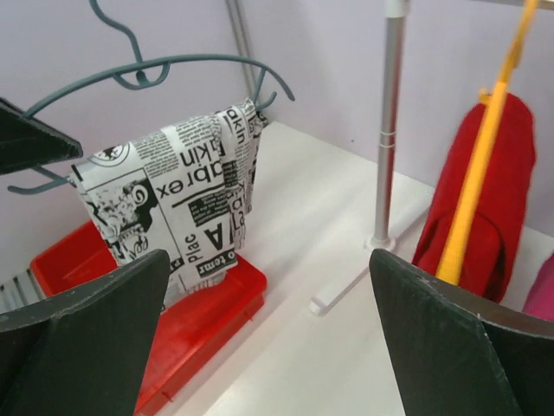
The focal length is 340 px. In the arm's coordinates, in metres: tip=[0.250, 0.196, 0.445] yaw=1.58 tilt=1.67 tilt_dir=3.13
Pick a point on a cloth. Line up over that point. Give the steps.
Cloth: pixel (171, 190)
Going straight down, the gripper lands: below the image
Error right in the image ~ -0.143 m
Error up in the image ~ 0.218 m
Image right, in the arm's axes = (cos(yaw), sin(yaw)) = (cos(1.58), sin(1.58)) = (-0.009, 1.000)
Image up, in the arm's axes = (-sin(yaw), cos(yaw)) = (-1.000, -0.009)
Move = error right * image right + error up * image up = -0.143 * (-0.009, 1.000) + 0.218 * (-1.000, -0.009) = (-0.217, -0.145) m
Target = tip + move = (0.250, 0.196) + (-0.217, -0.145) = (0.033, 0.051) m
Length of the move = sqrt((-0.217)**2 + (-0.145)**2) = 0.261 m
Already lined up (within 0.02 m)? 0.261 >= 0.02, so no
